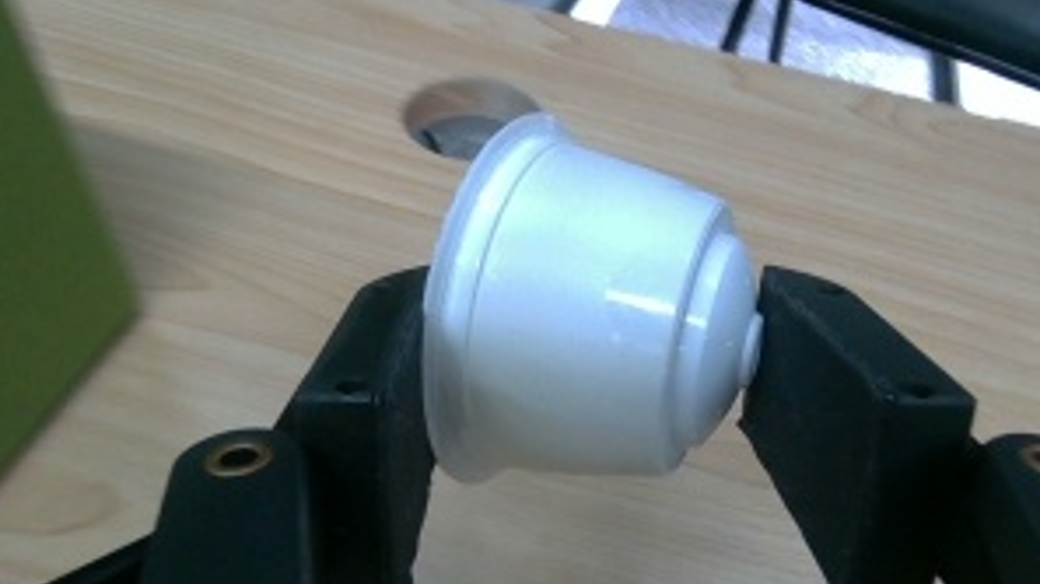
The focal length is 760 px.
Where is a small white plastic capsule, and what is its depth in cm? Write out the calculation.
Pixel: (590, 316)
Endpoints: (425, 297), (754, 297)
Apparent span = 754 - 425 = 329 px
Real span ≈ 3.9 cm
Distance = focal length · real span / apparent span = 760 · 3.9 / 329 = 9.0 cm
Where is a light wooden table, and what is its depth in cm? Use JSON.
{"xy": [919, 229], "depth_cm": 24.9}
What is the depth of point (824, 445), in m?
0.079
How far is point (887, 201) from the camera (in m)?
0.257
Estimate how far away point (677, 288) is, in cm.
8.2
